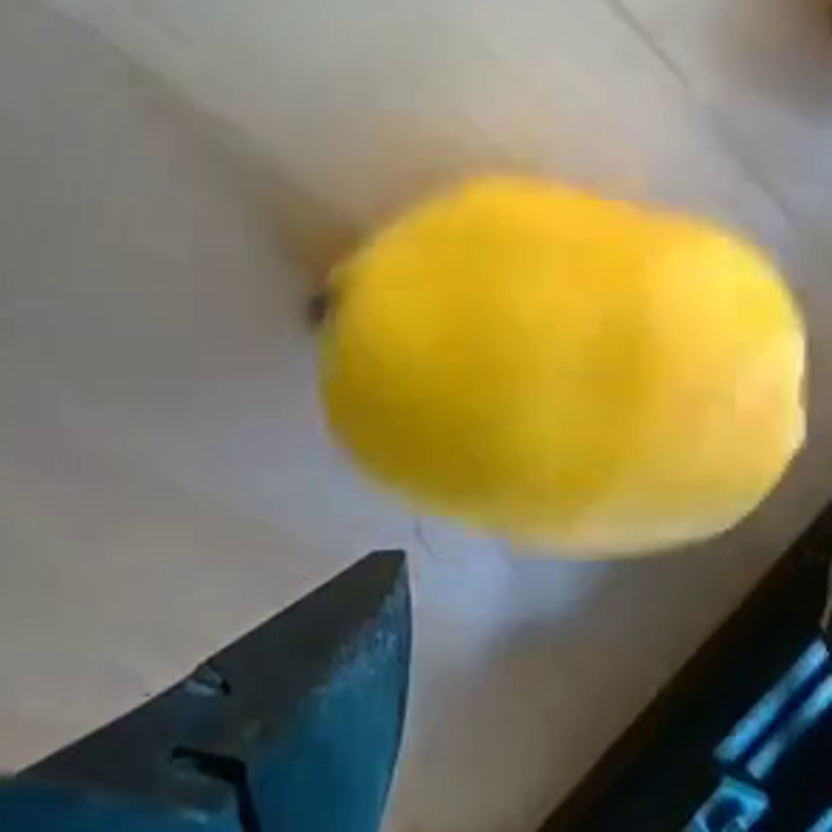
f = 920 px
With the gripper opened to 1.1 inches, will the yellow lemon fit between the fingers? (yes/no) no
